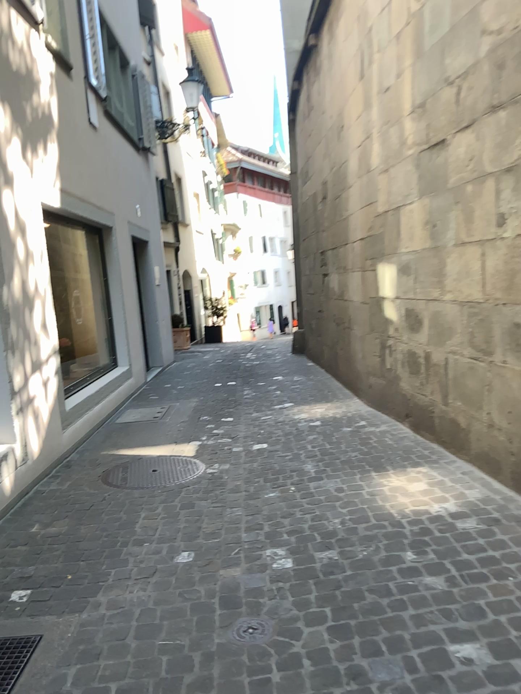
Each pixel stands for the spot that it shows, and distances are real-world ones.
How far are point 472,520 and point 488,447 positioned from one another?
24.9 inches

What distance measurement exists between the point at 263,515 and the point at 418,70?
3142mm

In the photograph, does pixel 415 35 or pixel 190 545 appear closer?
pixel 190 545

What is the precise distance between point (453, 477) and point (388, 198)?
2.35 m

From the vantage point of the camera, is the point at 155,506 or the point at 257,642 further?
the point at 155,506

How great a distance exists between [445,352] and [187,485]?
6.28 feet

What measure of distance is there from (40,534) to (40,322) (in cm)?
168

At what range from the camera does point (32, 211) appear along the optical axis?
14.4 ft

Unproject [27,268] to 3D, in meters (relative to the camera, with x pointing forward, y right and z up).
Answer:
(4.23, -1.72, 0.56)

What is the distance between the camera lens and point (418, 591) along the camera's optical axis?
2289 mm

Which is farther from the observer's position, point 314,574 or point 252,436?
point 252,436

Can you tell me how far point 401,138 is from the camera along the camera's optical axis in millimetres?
4309

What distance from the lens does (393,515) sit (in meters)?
2.99

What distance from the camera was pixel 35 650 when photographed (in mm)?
2168

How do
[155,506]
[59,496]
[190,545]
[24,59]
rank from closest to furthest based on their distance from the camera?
[190,545] < [155,506] < [59,496] < [24,59]

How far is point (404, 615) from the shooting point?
2.14 metres

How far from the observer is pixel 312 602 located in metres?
2.30

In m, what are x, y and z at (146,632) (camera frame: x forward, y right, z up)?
(2.22, -0.44, -1.11)

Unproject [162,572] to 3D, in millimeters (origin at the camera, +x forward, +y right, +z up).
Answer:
(2668, -456, -1050)

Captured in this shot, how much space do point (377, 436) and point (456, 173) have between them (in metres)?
2.01

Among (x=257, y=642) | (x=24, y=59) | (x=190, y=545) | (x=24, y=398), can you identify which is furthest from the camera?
(x=24, y=59)

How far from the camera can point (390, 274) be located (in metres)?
4.72

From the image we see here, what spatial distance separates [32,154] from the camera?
443 cm
